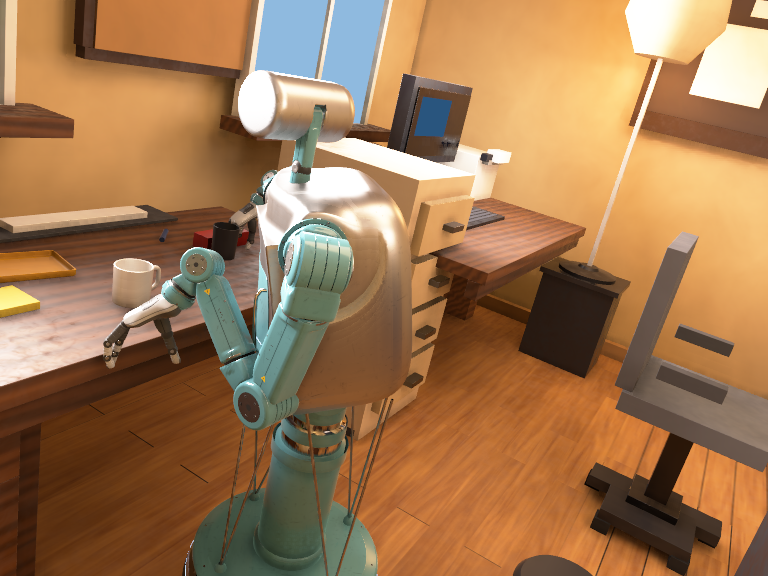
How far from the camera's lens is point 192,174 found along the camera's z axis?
296.3cm

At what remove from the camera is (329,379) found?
116.9 cm

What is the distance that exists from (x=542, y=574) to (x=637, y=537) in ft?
2.547

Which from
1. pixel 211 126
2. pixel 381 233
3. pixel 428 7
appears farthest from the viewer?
pixel 428 7

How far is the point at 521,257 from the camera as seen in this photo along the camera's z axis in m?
2.663

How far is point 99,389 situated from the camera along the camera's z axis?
50.37 inches

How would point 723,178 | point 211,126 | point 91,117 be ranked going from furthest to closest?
point 723,178 > point 211,126 > point 91,117

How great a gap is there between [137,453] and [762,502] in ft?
8.367

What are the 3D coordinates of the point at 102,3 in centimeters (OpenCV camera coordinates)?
(-95.2, -96.3, 215.1)

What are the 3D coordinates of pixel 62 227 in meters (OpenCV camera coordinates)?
(-0.898, -0.169, 1.775)

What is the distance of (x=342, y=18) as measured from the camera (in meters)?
3.258

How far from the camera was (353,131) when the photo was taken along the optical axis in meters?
3.347

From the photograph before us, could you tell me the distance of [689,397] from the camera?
220.3 cm

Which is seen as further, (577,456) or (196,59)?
(577,456)

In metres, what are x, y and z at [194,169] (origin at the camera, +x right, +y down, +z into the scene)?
(-0.883, -0.552, 2.963)

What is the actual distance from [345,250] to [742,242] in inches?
128.22

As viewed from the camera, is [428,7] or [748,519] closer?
[748,519]

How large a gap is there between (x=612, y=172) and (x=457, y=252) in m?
1.763

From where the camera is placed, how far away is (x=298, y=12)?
2966mm

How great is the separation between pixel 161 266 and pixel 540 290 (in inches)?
93.91

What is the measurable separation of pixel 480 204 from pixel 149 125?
1.805 metres

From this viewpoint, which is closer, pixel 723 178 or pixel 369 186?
pixel 369 186

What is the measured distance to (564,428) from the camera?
296.0cm
